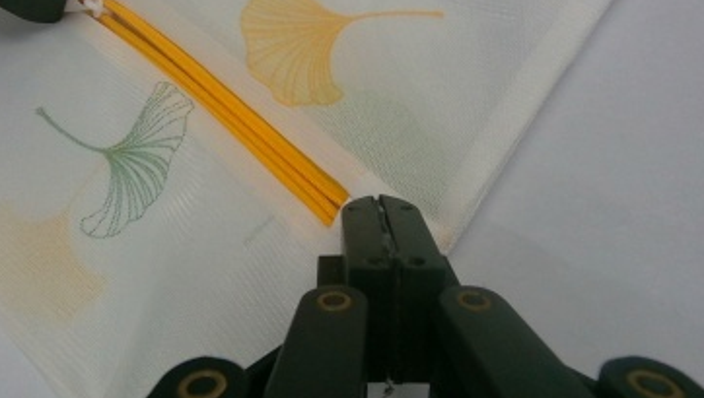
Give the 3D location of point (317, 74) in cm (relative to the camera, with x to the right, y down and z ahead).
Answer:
(-1.1, -3.9, 13.3)

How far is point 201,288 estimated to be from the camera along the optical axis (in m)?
0.117

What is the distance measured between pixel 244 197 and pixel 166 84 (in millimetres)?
52

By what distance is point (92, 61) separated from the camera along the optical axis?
149mm

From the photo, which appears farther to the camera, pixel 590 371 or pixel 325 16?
pixel 325 16

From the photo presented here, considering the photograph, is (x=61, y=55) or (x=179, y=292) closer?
(x=179, y=292)

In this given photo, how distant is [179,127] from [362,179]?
2.47 inches

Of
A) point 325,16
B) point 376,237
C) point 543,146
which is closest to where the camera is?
point 376,237

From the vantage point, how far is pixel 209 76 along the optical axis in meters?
0.139

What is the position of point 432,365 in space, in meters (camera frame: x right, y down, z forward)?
(0.014, 0.029, 0.073)

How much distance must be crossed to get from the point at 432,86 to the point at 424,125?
13mm

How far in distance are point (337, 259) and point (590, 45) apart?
0.099m

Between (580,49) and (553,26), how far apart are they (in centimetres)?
1.1

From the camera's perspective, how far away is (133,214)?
12.7 cm

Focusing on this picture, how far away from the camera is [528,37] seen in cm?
12.7

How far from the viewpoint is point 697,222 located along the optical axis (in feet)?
0.347

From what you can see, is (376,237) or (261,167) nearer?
(376,237)

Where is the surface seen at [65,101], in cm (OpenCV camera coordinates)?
(-10.0, -3.4, 14.5)

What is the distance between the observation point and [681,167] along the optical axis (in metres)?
0.110

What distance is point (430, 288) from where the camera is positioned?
0.072m

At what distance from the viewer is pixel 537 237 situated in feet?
0.359

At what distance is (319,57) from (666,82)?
0.323 feet

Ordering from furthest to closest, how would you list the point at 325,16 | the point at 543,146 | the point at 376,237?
the point at 325,16
the point at 543,146
the point at 376,237
